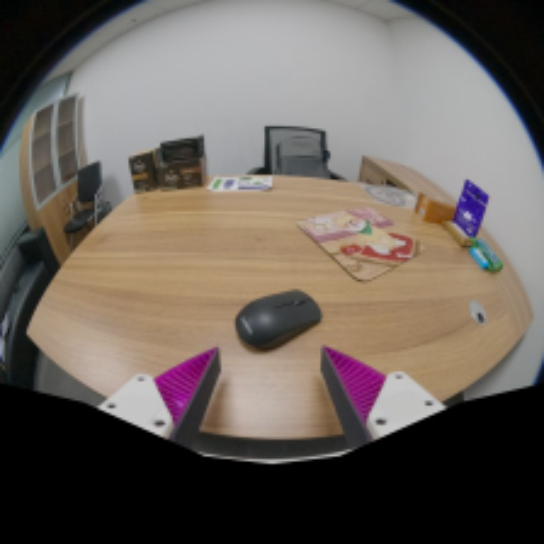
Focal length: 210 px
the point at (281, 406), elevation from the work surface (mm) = 0
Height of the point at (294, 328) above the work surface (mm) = 20
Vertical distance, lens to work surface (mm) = 230
